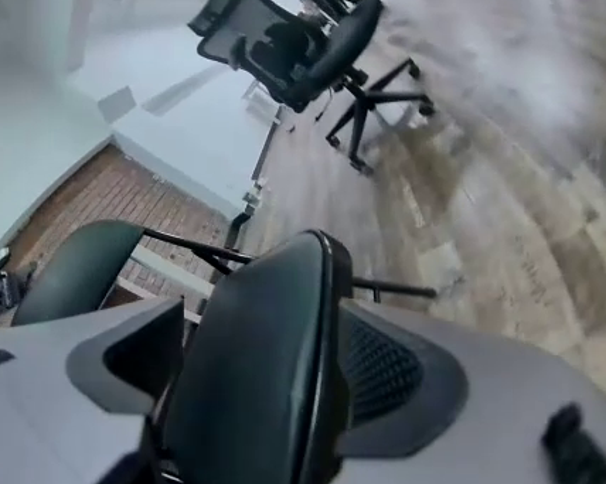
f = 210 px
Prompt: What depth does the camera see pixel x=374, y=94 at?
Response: 87.5 cm

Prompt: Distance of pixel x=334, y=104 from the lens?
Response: 165.1 cm

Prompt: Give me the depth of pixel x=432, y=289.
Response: 54.2 cm

